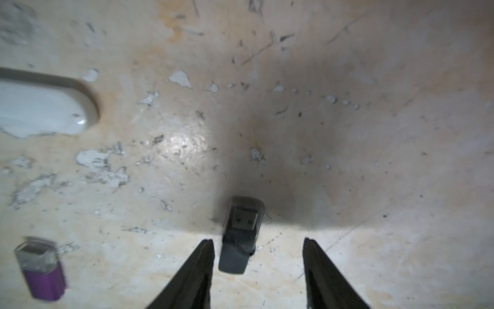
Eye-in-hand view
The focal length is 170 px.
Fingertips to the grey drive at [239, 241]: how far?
0.8 centimeters
